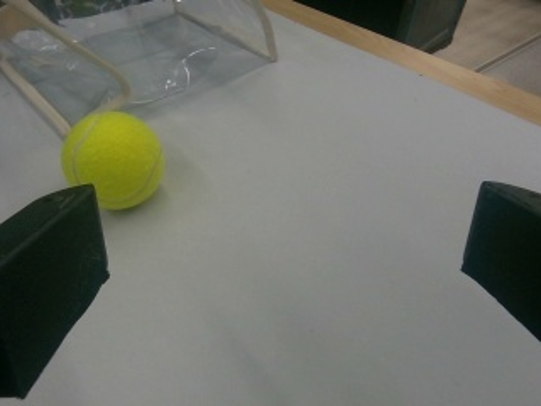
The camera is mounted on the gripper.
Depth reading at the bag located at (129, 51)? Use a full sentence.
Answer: Judging by eye, the bag located at (129, 51) is 44.1 cm from the camera.
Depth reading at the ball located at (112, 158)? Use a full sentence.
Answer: Judging by eye, the ball located at (112, 158) is 22.3 cm from the camera.
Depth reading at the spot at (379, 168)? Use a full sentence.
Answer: Judging by eye, the spot at (379, 168) is 30.2 cm from the camera.
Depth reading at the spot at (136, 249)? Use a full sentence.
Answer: Judging by eye, the spot at (136, 249) is 24.0 cm from the camera.
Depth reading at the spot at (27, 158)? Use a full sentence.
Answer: Judging by eye, the spot at (27, 158) is 30.1 cm from the camera.
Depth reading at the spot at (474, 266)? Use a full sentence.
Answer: Judging by eye, the spot at (474, 266) is 8.8 cm from the camera.
